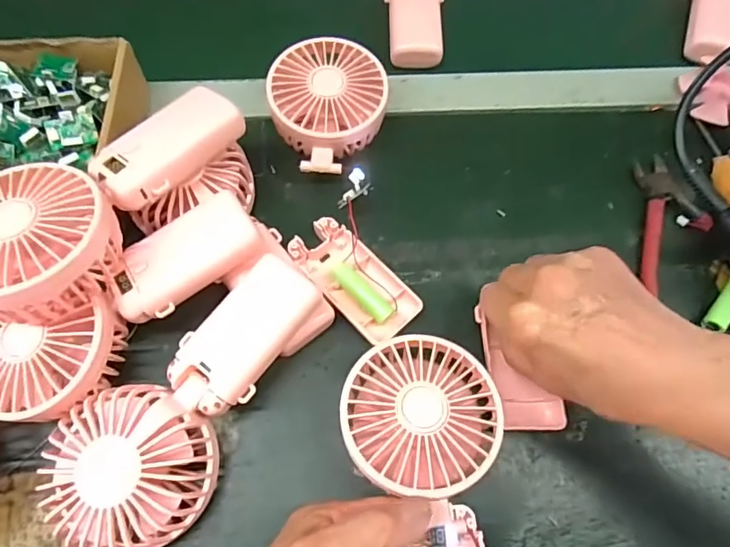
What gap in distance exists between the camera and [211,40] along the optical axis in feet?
2.449

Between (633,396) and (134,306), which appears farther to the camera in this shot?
(134,306)

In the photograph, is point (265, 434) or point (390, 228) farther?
point (390, 228)

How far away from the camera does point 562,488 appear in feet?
1.002

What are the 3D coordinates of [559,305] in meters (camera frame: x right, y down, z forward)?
(0.099, 0.017, 0.256)

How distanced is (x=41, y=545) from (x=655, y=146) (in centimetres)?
50.4

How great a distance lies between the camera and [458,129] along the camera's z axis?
0.413 m

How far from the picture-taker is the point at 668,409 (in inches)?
9.56

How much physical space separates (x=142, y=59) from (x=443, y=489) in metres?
0.709

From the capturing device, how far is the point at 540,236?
373 millimetres

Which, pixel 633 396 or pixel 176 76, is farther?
pixel 176 76

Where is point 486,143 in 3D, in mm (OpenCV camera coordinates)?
(98, -105, 406)

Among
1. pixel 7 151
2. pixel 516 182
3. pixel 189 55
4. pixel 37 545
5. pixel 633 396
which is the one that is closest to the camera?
pixel 633 396

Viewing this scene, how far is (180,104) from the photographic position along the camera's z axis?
312mm

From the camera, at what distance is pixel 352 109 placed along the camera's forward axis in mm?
360

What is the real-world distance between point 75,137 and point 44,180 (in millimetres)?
70

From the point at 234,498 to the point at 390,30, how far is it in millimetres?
390

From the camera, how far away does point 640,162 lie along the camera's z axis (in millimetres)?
398

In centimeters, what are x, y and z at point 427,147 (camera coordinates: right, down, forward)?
(5.0, -10.2, 40.6)

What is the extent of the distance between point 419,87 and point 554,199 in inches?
5.79

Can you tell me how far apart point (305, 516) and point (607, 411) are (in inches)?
6.42

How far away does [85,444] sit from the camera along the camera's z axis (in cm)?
25.8

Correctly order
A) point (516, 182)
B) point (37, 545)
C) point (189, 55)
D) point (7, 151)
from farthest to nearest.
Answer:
1. point (189, 55)
2. point (516, 182)
3. point (7, 151)
4. point (37, 545)
